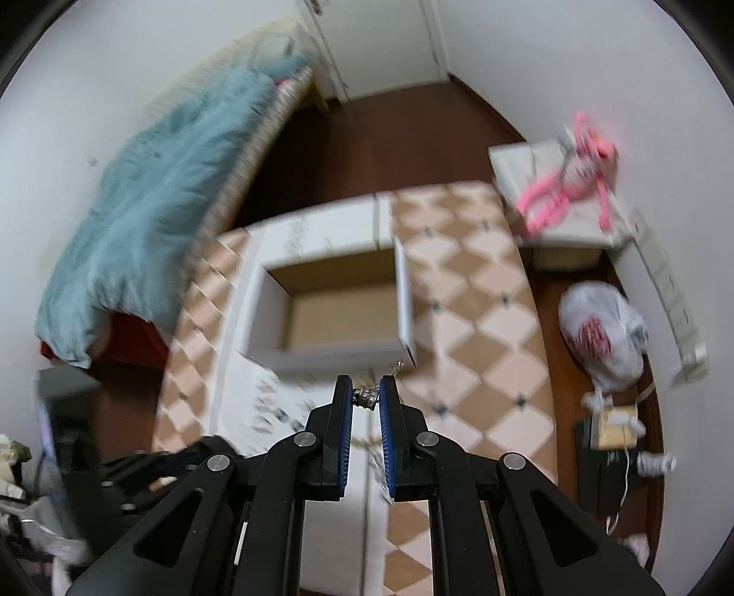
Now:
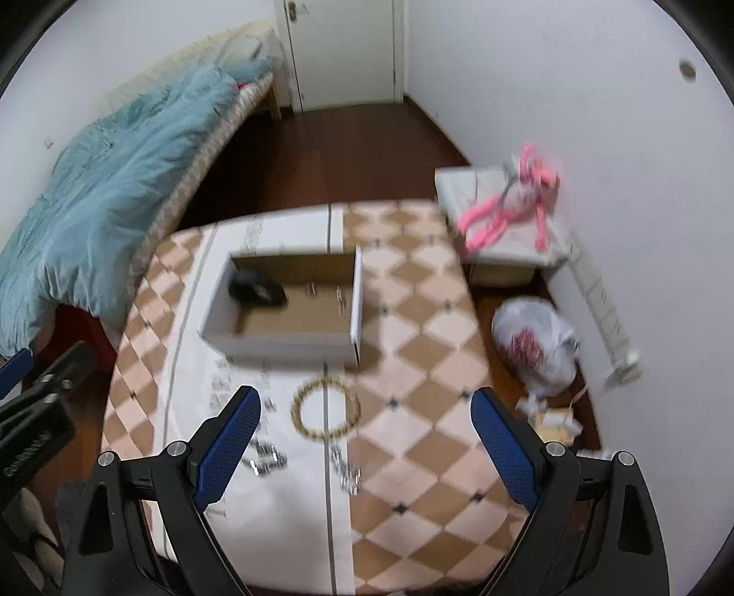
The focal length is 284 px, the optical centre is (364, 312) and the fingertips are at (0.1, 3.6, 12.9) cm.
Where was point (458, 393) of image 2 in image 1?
[512, 399]
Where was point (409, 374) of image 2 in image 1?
[461, 378]
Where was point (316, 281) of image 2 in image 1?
[362, 278]
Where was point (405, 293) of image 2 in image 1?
[458, 286]
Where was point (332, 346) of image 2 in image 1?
[376, 353]
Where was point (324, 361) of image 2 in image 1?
[369, 367]
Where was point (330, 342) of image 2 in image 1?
[375, 349]
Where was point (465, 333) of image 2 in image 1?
[523, 330]
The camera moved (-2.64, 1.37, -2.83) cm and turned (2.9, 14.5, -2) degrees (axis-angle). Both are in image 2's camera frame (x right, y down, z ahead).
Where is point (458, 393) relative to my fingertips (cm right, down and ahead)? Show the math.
Same point in image 1: (512, 399)
Lens distortion: too large to triangulate
Depth by eye ≈ 30.3 cm
Right of the camera ≈ 10.7 cm
Down from the camera ≈ 9.3 cm
Offset = (right, down, depth) - fingertips = (10.7, 9.3, 30.3) - (0.1, 3.6, 12.9) = (10.6, 5.7, 17.4) cm
Would the fingertips close on that exact spot? no
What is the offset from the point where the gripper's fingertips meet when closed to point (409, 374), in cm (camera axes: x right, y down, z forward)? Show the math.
Same point in image 1: (461, 378)
Lens distortion: too large to triangulate
Depth by eye ≈ 32.0 cm
Right of the camera ≈ 5.2 cm
Down from the camera ≈ 7.2 cm
Offset = (right, down, depth) - fingertips = (5.2, 7.2, 32.0) - (0.1, 3.6, 12.9) = (5.1, 3.6, 19.1) cm
Would the fingertips close on that exact spot? no
